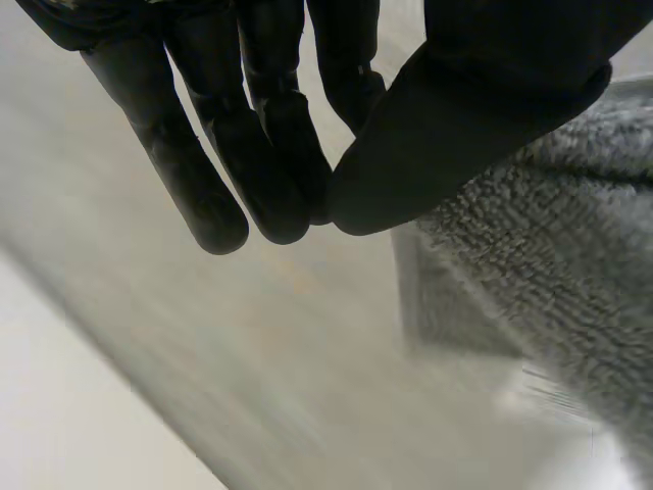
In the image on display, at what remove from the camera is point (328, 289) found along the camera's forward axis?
1.817ft

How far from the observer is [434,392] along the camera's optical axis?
1.799 feet

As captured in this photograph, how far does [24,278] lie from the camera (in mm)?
550

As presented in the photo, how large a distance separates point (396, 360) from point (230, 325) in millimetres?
234

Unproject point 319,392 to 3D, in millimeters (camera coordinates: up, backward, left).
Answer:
(-197, -546, 10)

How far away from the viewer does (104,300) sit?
1.806 feet

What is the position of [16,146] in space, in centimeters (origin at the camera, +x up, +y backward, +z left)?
(14.5, -56.3, 44.1)

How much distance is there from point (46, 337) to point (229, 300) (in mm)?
246

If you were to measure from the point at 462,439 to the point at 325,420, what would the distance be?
0.621 ft

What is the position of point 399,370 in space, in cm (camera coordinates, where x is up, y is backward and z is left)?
(-16.7, -54.9, -9.9)

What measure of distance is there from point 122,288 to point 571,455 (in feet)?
2.033

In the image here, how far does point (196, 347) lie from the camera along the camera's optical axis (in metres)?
0.548

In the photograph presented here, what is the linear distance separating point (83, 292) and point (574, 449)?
67.4 cm

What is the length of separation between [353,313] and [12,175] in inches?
20.41

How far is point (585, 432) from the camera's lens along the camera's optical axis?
1.632 ft

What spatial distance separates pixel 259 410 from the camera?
54.3 centimetres

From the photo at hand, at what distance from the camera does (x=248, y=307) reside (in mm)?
551

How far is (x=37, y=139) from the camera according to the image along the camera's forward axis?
564 mm
